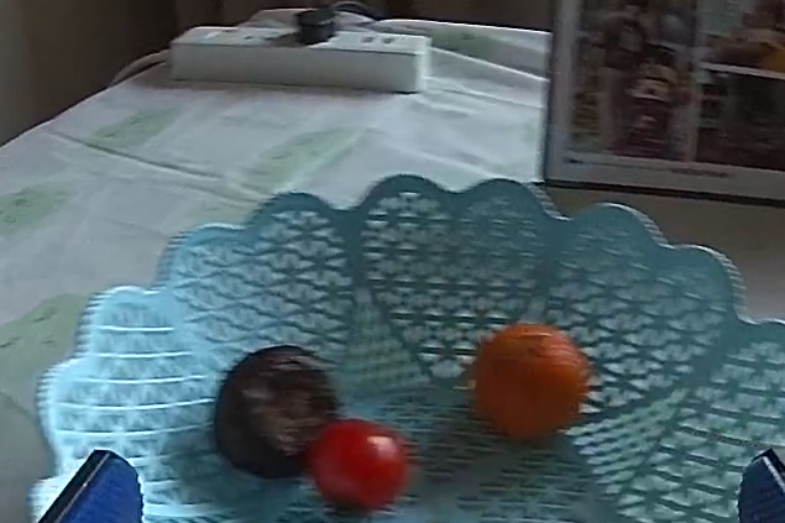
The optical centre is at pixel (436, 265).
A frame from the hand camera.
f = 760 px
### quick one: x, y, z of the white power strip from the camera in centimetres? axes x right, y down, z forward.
(-4.9, -12.9, 51.1)

